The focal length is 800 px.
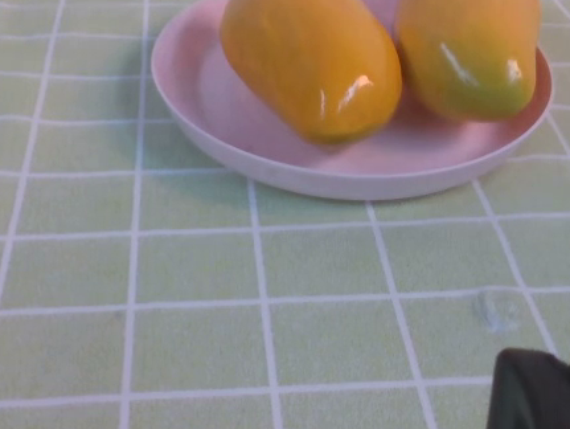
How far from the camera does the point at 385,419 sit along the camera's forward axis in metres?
0.252

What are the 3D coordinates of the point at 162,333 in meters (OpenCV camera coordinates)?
(-0.043, 0.041, 0.276)

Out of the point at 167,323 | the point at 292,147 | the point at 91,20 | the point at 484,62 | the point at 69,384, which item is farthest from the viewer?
the point at 91,20

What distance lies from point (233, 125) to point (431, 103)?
90mm

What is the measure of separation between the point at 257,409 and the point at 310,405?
1.7 centimetres

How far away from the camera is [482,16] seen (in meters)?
0.343

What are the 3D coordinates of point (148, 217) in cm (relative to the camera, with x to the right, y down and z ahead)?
(-5.5, 0.1, 32.3)

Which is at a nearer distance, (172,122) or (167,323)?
(167,323)

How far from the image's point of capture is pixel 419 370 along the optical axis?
26.8 centimetres

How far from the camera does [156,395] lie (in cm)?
25.6

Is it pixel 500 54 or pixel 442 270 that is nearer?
pixel 442 270

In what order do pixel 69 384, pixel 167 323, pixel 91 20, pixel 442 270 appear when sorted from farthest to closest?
pixel 91 20
pixel 442 270
pixel 167 323
pixel 69 384

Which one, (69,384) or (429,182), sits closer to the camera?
(69,384)

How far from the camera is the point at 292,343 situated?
27.5 centimetres

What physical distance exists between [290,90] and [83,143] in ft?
0.328

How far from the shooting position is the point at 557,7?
1.578 feet

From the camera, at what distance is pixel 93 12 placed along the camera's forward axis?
1.503 feet

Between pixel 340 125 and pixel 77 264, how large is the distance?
11.7 centimetres

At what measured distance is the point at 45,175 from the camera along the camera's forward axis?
13.44 inches

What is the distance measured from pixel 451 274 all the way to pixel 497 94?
83mm

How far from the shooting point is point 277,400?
0.256 metres

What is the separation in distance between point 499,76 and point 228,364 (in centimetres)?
16.4

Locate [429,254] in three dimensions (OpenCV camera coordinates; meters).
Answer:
(0.056, 0.016, 0.312)
